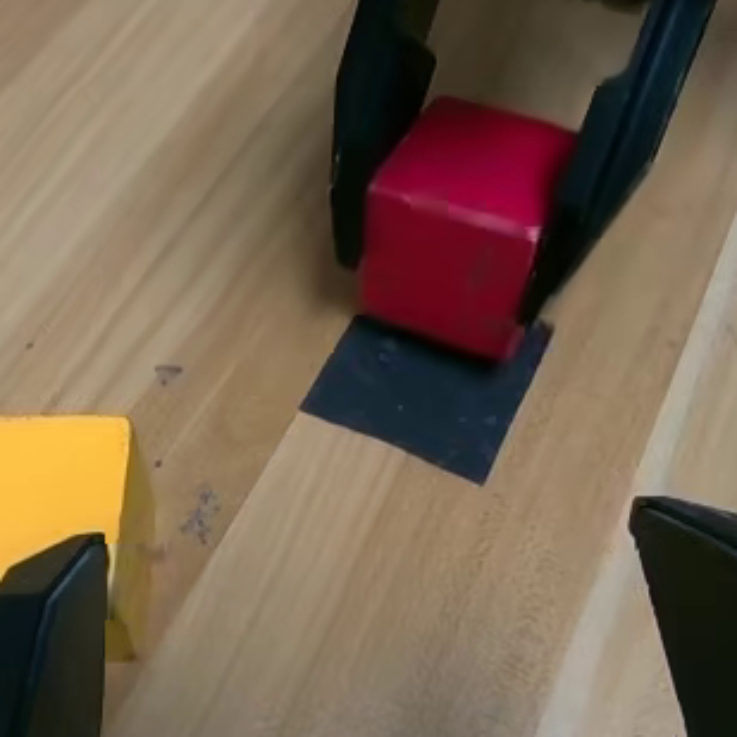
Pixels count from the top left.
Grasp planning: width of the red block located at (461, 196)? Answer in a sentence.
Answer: That'd be about 3.9 cm.
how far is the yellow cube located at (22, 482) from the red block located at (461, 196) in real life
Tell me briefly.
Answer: About 11.4 cm apart.
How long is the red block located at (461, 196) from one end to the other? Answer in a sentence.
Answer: My estimate is 5.5 cm.
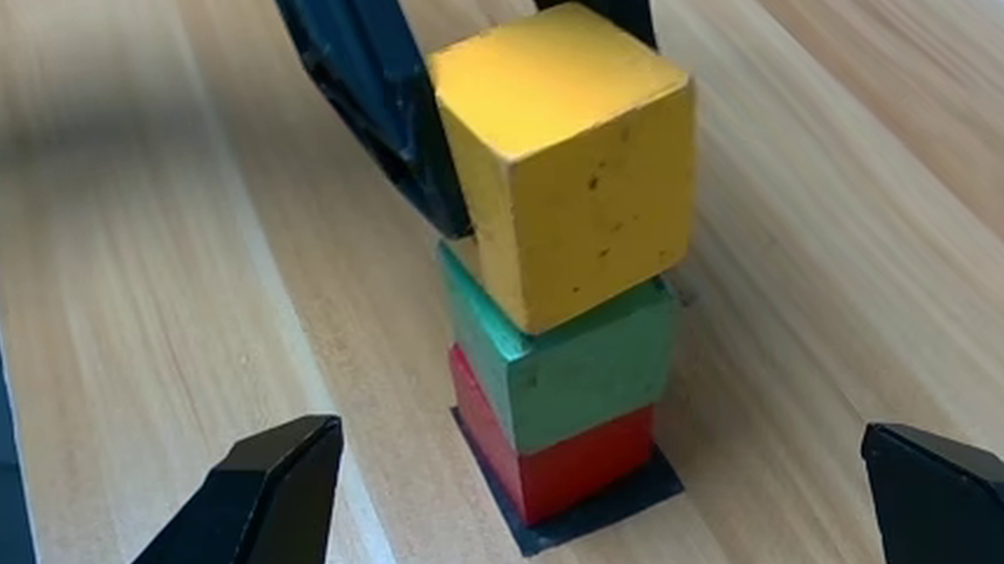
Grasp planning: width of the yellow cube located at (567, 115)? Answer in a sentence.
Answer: That'd be about 4.4 cm.
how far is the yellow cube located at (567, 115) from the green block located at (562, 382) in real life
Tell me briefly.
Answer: About 6.5 cm apart.
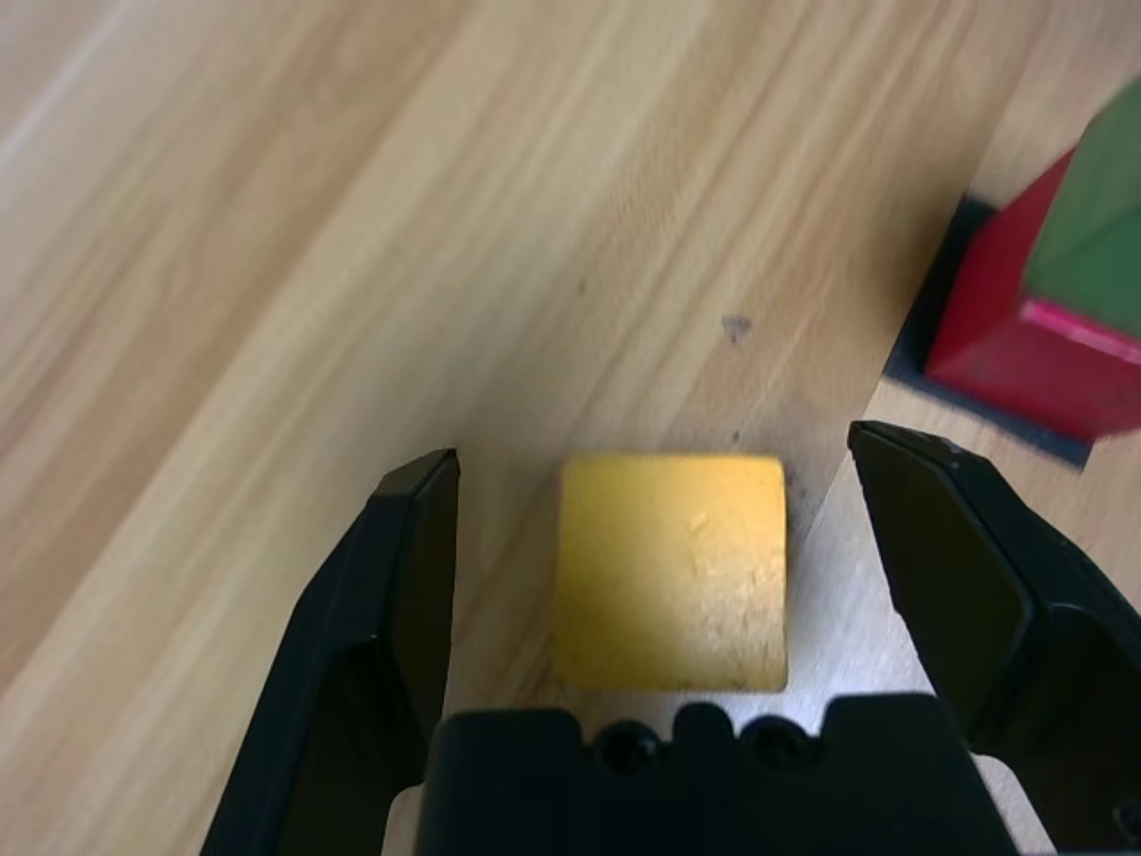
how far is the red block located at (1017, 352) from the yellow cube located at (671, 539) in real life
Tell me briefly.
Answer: About 8.4 cm apart.
